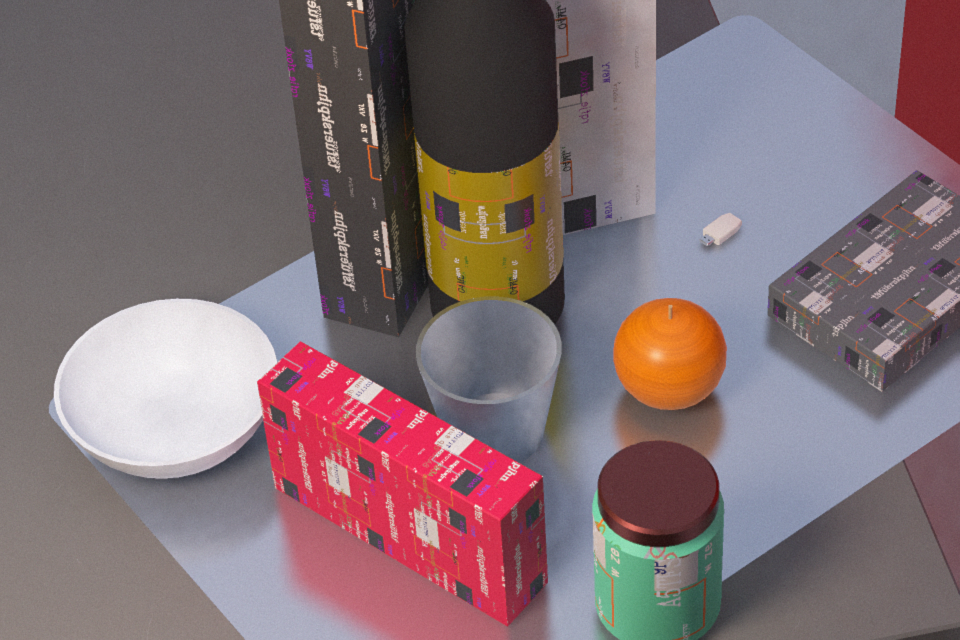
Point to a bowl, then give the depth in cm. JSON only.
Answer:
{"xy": [164, 387], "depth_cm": 156.4}

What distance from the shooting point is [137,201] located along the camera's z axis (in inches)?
66.54

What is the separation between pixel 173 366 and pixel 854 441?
1.412 feet

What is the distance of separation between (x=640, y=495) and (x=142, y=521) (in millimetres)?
328

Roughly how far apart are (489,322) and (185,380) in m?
0.203

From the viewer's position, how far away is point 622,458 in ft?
4.488

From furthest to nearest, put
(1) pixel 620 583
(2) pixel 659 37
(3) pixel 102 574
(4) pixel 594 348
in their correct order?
(2) pixel 659 37
(4) pixel 594 348
(3) pixel 102 574
(1) pixel 620 583

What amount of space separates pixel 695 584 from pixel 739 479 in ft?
0.463

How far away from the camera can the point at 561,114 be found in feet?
5.142

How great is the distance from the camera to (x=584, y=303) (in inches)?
63.09

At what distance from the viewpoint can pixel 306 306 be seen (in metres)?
1.613

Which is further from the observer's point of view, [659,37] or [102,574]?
[659,37]

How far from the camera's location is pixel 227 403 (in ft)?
5.090

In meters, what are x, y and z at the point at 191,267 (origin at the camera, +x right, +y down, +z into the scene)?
(-0.192, -0.035, 1.644)

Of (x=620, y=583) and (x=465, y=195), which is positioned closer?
(x=620, y=583)

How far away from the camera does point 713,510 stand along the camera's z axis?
1345 mm

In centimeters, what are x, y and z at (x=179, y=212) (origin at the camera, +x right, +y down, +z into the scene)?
(-20.5, -7.3, 168.0)

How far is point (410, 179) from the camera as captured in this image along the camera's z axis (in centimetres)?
153.6
